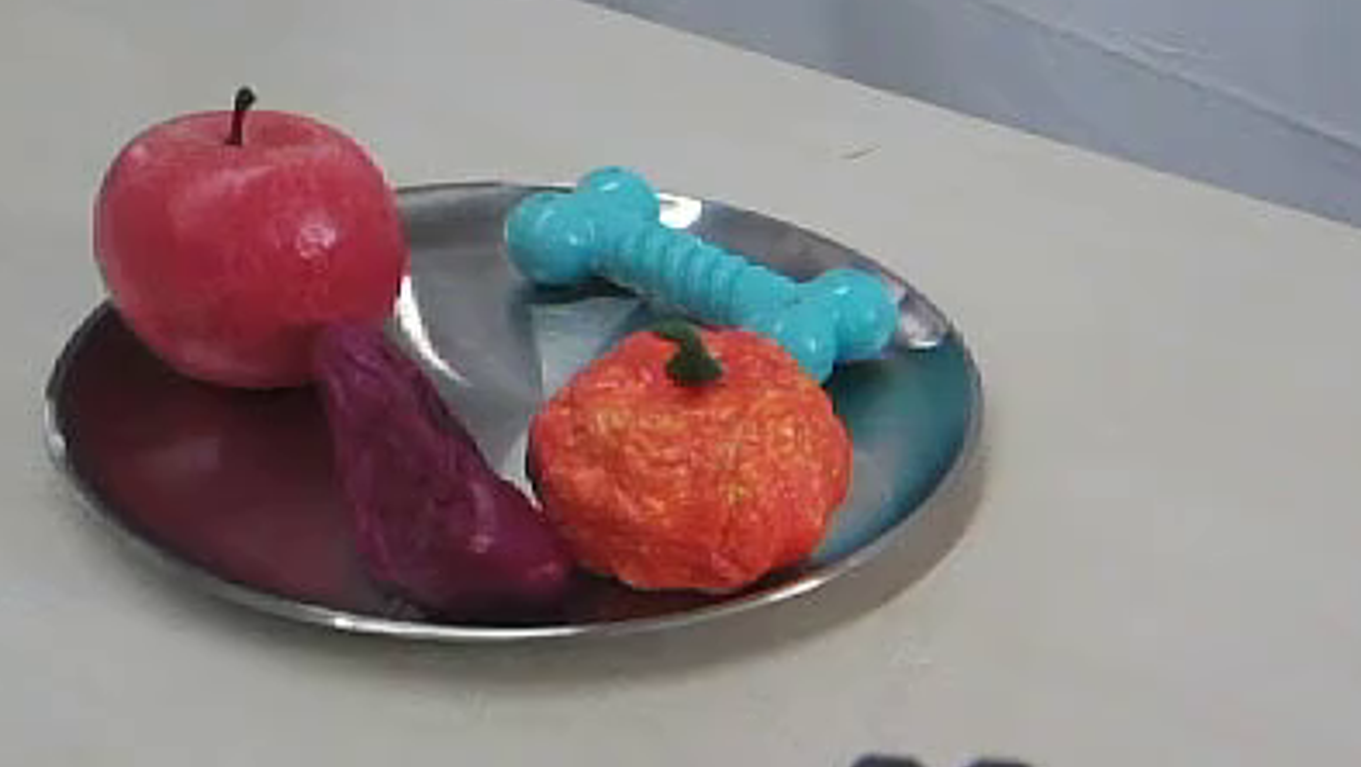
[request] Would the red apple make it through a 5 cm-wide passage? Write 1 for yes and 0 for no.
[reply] 0
